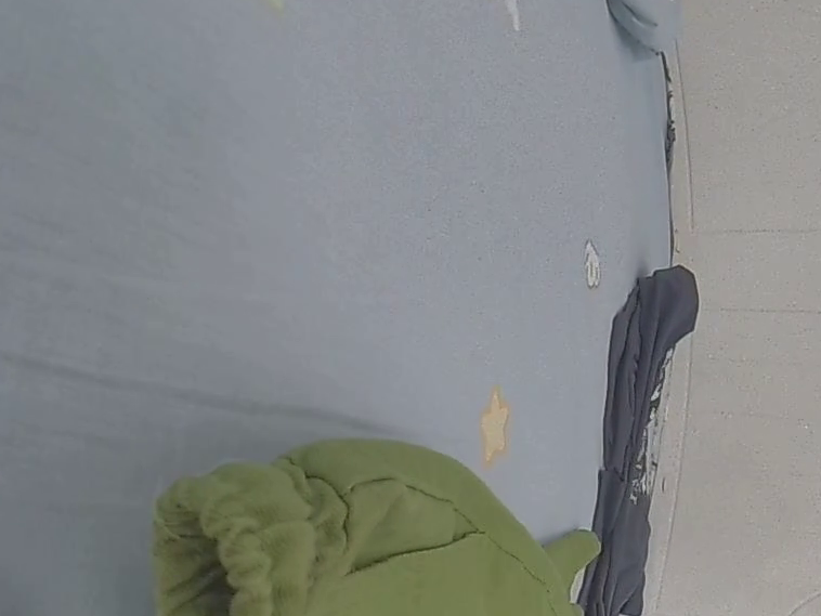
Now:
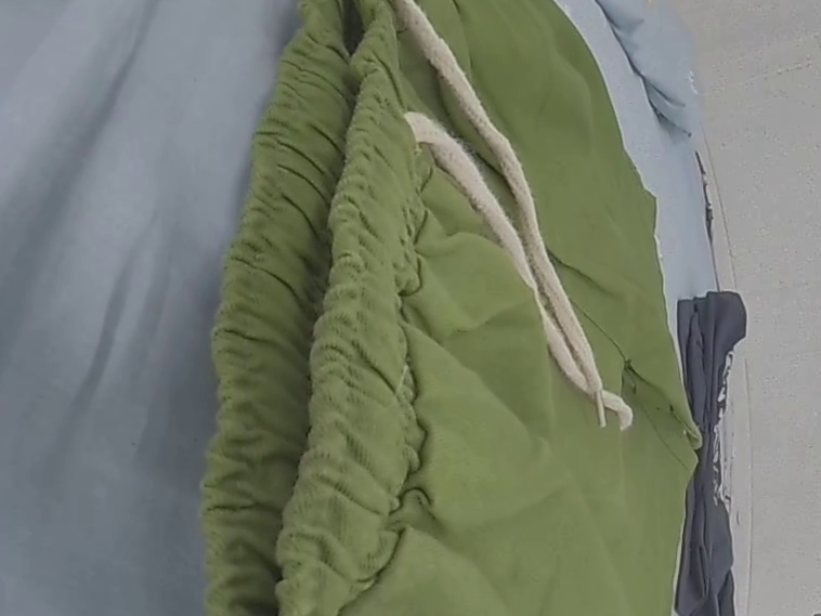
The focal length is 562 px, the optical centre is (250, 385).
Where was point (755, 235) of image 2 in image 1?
[721, 161]
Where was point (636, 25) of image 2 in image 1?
out of view
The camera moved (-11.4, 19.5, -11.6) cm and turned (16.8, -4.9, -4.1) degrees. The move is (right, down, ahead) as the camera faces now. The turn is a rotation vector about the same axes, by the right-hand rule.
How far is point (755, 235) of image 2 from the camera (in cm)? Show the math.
Match in image 1: (721, 161)
Lens distortion: too large to triangulate
Depth ≈ 84.8 cm
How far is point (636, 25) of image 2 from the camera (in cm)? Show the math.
Match in image 1: out of view, so can't triangulate
Depth ≈ 58.1 cm
